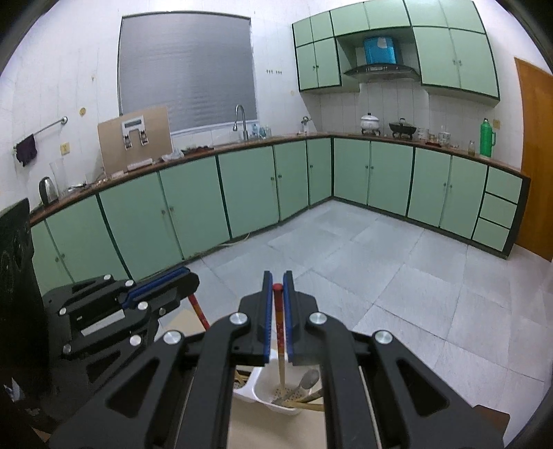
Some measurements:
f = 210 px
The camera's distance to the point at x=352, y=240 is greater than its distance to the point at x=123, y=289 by 1.53 meters.
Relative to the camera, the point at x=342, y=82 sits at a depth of 1.85 meters.
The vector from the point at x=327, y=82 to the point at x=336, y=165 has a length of 1.00 meters.
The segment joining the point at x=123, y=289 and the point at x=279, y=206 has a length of 1.83 meters.
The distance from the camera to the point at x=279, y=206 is 1.92 meters.
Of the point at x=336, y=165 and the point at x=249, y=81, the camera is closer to the point at x=249, y=81.
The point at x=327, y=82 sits 1.96 meters from the camera.
